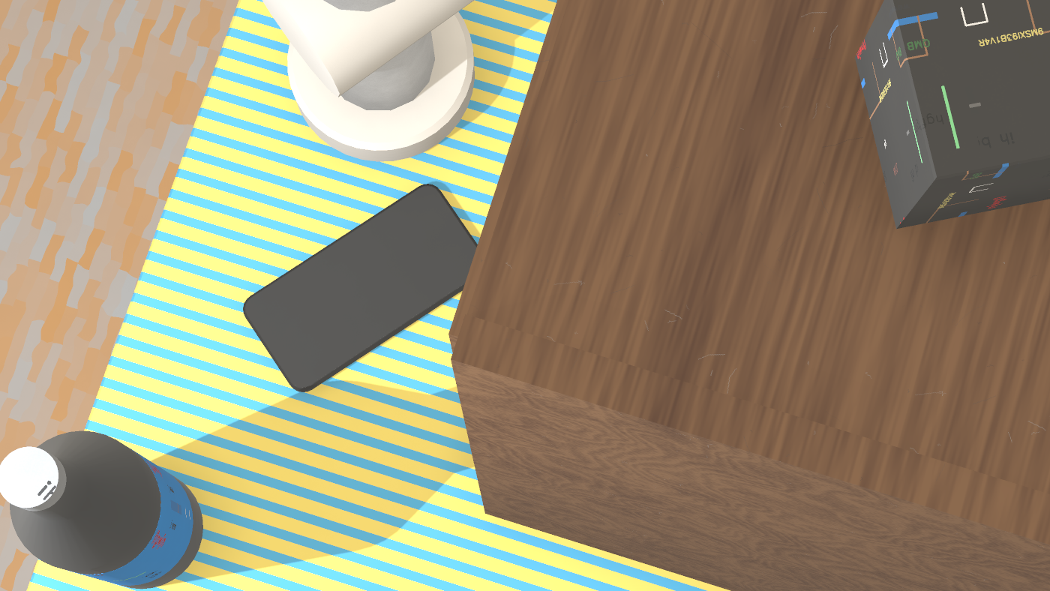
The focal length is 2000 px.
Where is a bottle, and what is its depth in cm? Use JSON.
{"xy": [101, 510], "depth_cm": 105.3}
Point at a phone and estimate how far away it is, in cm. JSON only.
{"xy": [363, 288], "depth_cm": 129.6}
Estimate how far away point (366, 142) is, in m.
1.287
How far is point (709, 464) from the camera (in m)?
0.750
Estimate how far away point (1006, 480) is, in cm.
68.9
